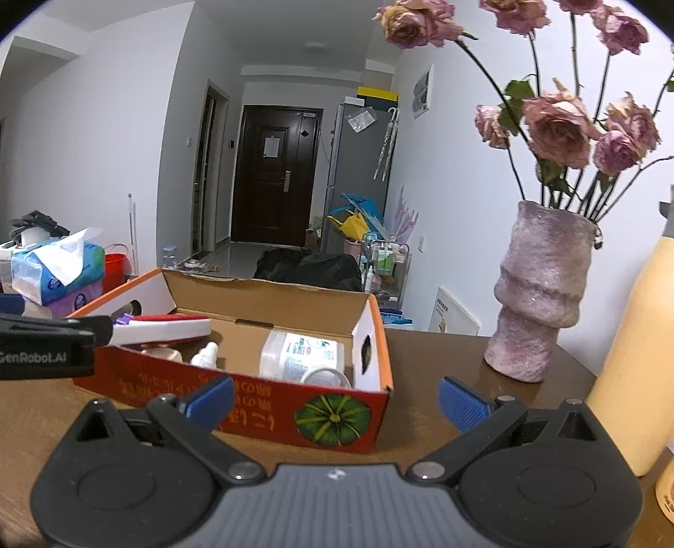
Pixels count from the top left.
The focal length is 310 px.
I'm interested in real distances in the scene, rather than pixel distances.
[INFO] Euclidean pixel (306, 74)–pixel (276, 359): 460 cm
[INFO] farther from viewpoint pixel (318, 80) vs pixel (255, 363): pixel (318, 80)
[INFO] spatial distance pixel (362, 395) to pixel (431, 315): 127 cm
